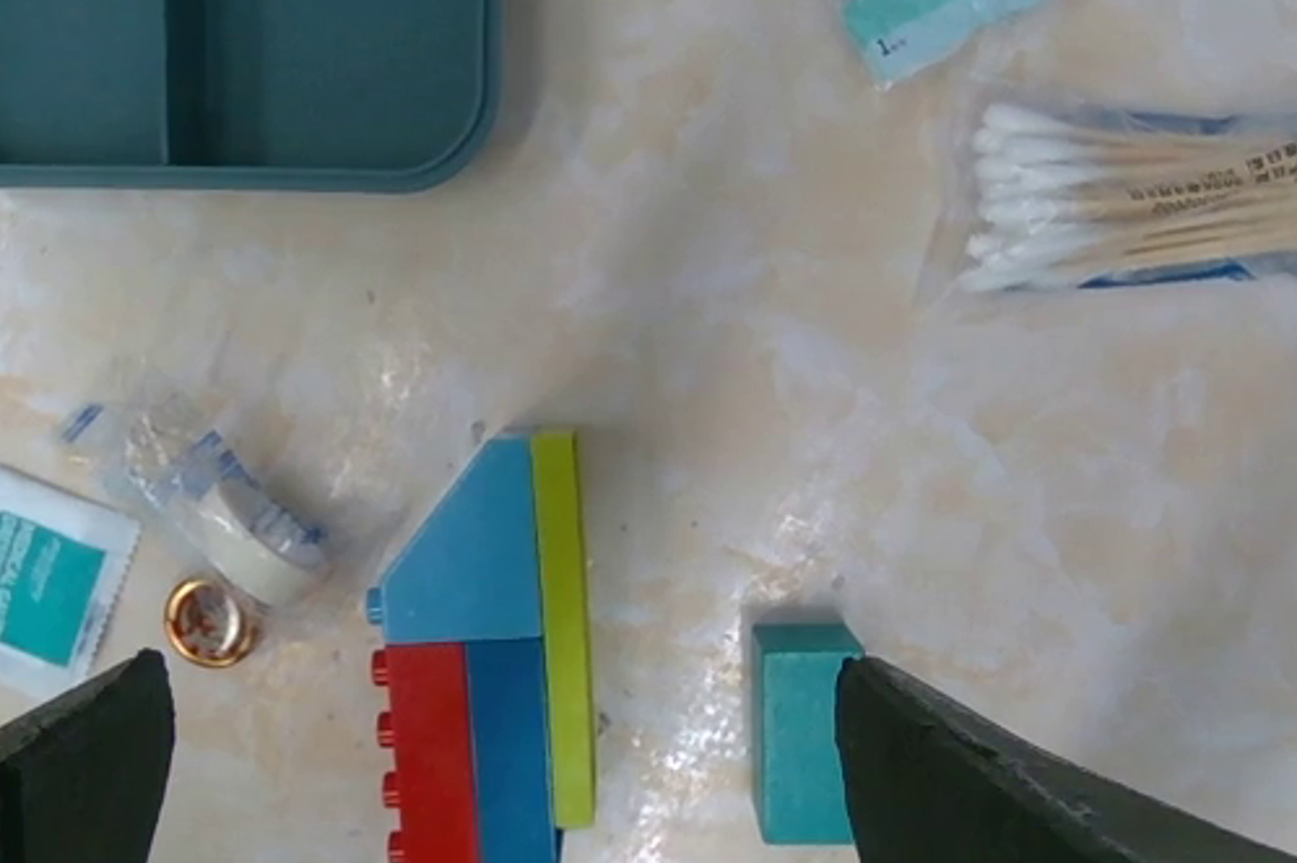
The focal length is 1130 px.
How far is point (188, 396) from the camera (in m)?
0.29
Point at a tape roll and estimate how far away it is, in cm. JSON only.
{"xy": [235, 502], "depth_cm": 27.8}
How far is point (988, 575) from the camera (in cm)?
28.9
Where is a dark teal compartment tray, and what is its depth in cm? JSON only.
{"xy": [170, 37], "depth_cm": 26.8}
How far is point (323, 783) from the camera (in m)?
0.31
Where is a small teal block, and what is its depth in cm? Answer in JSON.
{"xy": [796, 729], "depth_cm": 27.5}
